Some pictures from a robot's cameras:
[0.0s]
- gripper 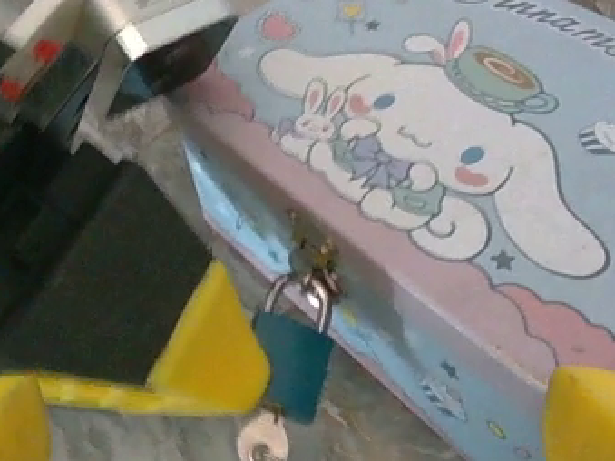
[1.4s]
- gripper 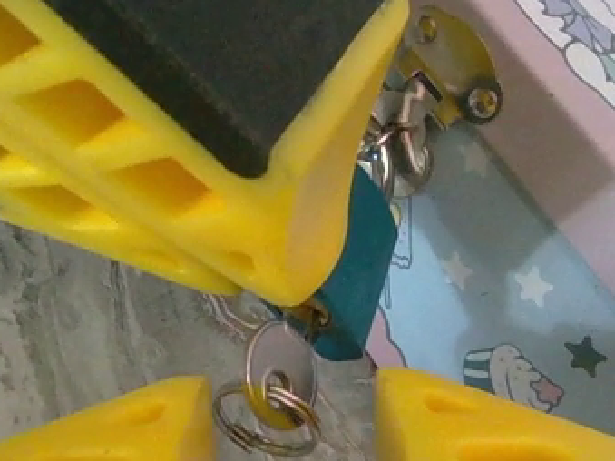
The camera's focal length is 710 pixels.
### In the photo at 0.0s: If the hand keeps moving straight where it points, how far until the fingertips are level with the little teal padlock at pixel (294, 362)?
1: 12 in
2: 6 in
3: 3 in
3

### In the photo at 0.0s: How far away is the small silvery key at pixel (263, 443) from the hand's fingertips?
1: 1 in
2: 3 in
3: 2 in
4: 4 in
4

